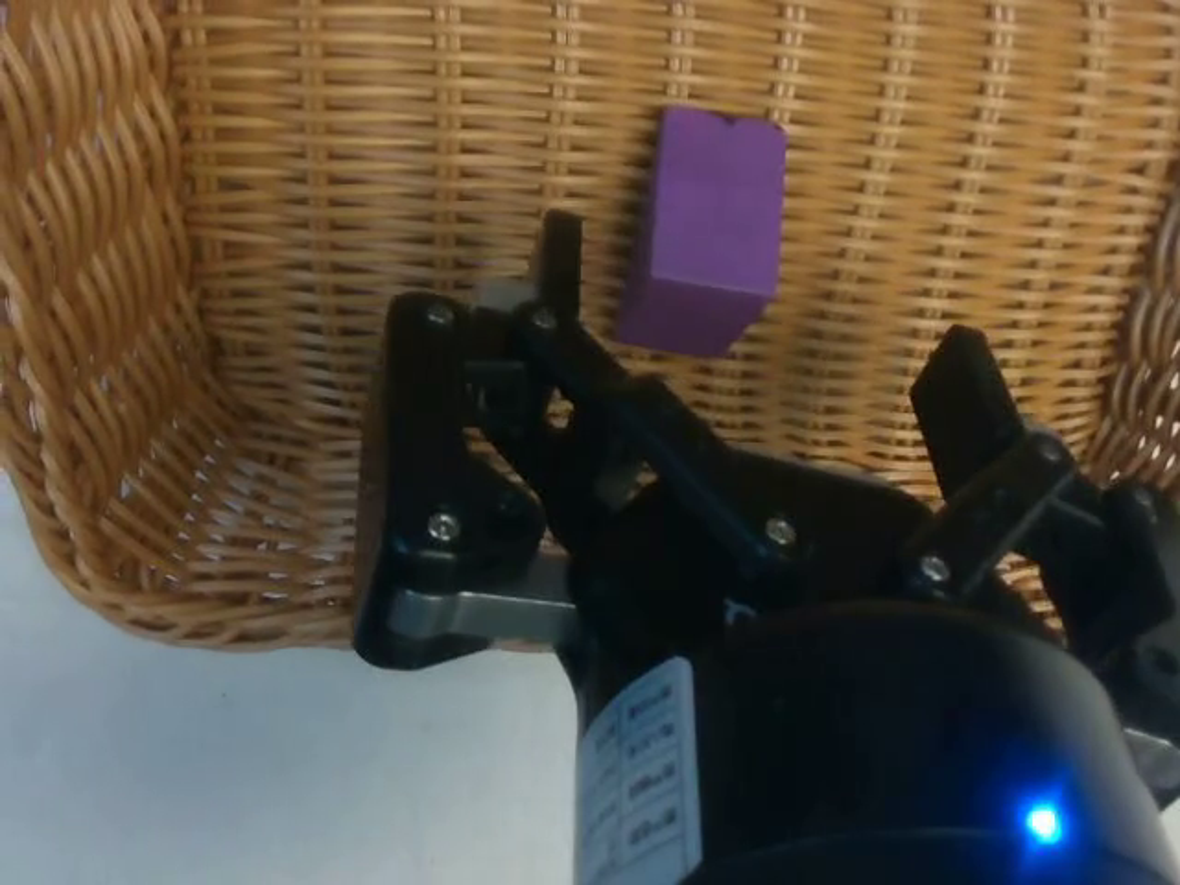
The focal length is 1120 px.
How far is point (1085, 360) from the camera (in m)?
0.298
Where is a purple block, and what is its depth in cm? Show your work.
Location: (703, 281)
Opposite edges: (686, 352), (738, 120)
Span in pixels = √((738 - 686)² + (352 - 120)²) = 238 px
Real span ≈ 5.7 cm
Distance = focal length · real span / span in pixels = 1120 · 5.7 / 238 = 26.8 cm
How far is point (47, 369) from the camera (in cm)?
23.0
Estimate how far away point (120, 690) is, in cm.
33.6
